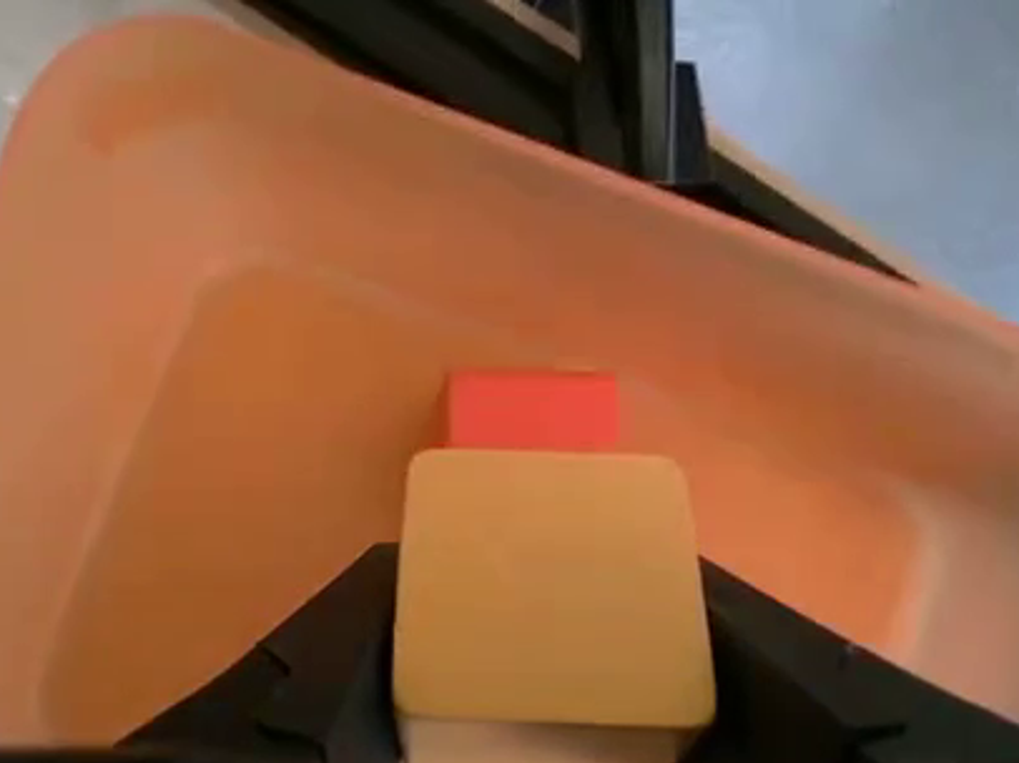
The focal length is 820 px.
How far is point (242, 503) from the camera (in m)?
0.173
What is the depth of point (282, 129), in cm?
12.3
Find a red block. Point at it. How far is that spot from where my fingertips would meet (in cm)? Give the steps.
Where the fingertips would meet: at (511, 587), depth: about 10.9 cm
Red block: at (515, 410), depth: about 13.6 cm
Forward = object depth - fingertip depth = 13.6 - 10.9 = 2.7 cm
Right of the fingertips: about 0.3 cm
Down from the fingertips: about -2.5 cm
Straight-line distance = sqrt(forward^2 + right^2 + down^2) = sqrt(2.7^2 + 0.3^2 + (-2.5)^2) = 3.7 cm
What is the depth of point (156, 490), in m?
0.172
